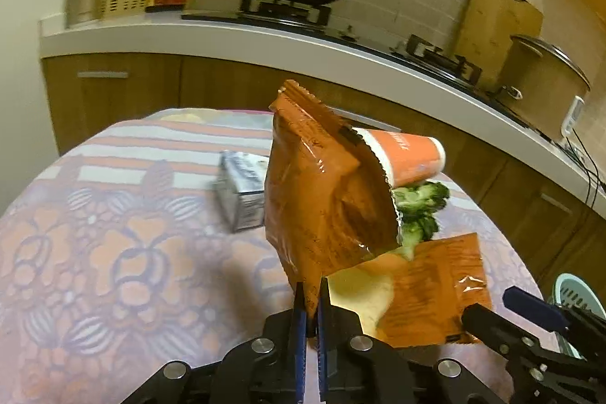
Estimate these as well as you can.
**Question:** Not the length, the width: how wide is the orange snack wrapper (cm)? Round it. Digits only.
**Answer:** 5

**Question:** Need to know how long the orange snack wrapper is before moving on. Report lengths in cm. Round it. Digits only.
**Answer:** 7

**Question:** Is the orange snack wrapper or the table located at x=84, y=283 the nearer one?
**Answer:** orange snack wrapper

